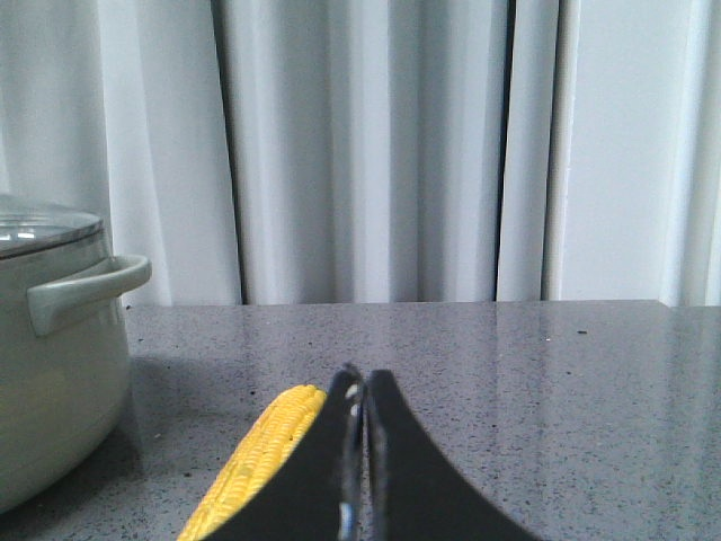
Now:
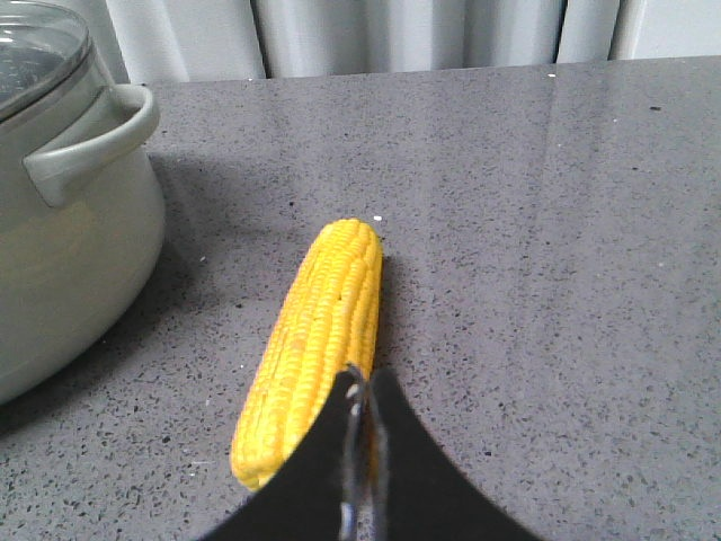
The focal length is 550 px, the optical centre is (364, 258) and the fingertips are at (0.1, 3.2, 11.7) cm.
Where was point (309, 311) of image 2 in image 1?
[259, 447]
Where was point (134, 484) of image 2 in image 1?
out of view
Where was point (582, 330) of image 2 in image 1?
[530, 496]
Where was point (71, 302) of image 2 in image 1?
[25, 438]
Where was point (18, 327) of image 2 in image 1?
out of view
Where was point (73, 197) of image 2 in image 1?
[57, 334]
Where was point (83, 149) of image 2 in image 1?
[81, 284]
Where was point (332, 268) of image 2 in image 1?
[286, 416]
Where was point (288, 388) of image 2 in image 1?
[231, 506]
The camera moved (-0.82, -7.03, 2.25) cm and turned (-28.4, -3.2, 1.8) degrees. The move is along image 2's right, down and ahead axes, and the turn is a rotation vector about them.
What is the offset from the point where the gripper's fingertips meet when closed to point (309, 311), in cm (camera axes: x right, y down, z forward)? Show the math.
Same point in image 1: (259, 447)
Lens distortion: small
Without the rotation = (259, 447) rotated by (28.4, 3.2, -1.8) degrees = (296, 169)
Parallax in y = 169 − 311 = -142 px
Pixels from centre = 169 − 258 = -89 px
Depth = (focal length × move down − pixels from centre × move ahead) / parallax = (550 × (-7.03) − (-89) × 2.25) / (-142) = (-3866.5 − (-200.25)) / (-142) = -3666.25 / (-142) = 25.8 cm
Right of the camera = (x − centre x) × depth / focal length = (309 − 364) × 25.8 / 550 = -2.6 cm
Down from the camera = (y − centre y) × depth / focal length = (311 − 258) × 25.8 / 550 = 2.5 cm
Offset = (right, down, depth) − fingertips = (-2.6, 2.5, 25.8) − (0.1, 3.2, 11.7) = (-2.7, -0.7, 14.1) cm
Is that point where the fingertips would close? no
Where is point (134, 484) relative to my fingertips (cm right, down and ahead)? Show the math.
Same point in image 1: out of view, so can't triangulate
Depth ≈ 24.8 cm
Right of the camera ≈ -10.3 cm
Down from the camera ≈ 10.0 cm
Offset = (right, down, depth) − fingertips = (-10.3, 10.0, 24.8) − (0.1, 3.2, 11.7) = (-10.4, 6.8, 13.1) cm
Is that point where the fingertips would close? no
